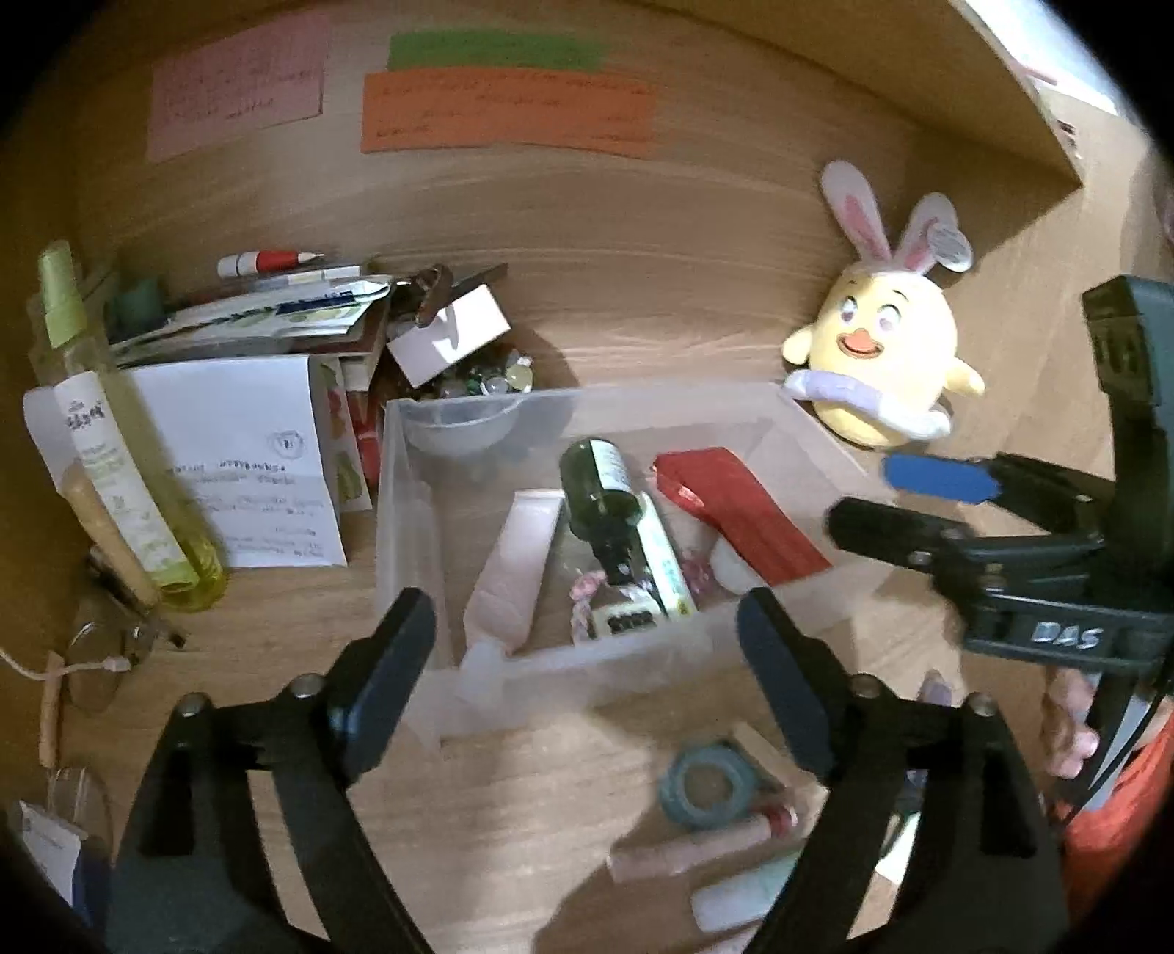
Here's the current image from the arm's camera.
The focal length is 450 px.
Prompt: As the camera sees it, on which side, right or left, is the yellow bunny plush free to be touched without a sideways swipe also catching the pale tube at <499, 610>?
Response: right

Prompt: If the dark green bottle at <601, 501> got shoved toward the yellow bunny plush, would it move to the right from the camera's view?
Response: yes

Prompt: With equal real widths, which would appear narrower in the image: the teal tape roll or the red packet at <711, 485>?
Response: the red packet

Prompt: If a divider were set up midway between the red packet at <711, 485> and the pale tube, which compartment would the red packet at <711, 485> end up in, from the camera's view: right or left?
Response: right

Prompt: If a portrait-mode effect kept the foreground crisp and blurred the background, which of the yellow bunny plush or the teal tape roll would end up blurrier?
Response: the yellow bunny plush

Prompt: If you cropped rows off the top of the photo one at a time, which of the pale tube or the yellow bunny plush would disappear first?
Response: the yellow bunny plush

